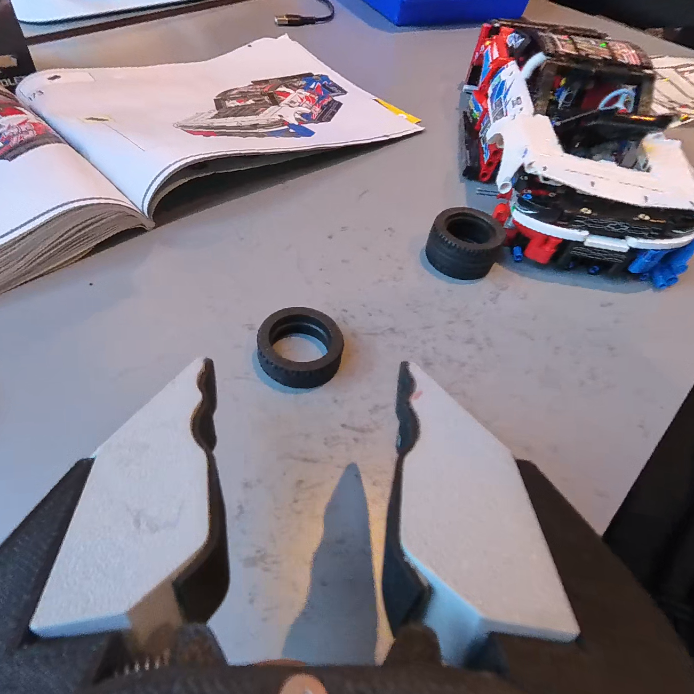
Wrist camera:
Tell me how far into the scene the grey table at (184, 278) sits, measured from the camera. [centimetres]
around 24.6 cm
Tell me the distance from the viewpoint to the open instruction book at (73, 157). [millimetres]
around 265 mm
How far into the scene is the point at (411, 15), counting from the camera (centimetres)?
around 55.4 cm
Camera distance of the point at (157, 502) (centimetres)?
around 7.4 cm
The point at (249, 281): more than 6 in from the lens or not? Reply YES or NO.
YES
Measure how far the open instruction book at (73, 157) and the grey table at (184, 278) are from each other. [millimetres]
around 107 mm
